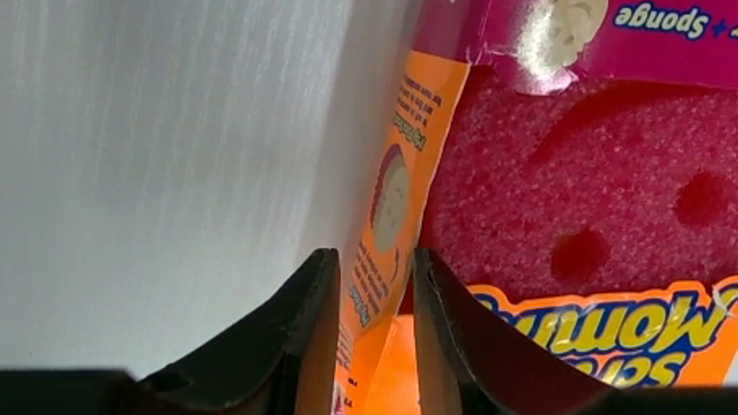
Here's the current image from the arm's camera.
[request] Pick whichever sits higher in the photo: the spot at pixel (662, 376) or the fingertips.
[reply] The fingertips.
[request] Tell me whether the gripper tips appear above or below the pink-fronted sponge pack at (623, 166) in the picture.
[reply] Below.
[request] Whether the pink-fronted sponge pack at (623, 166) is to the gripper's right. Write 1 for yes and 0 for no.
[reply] 1
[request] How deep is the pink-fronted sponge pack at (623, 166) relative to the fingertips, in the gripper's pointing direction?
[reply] 1.6 centimetres.
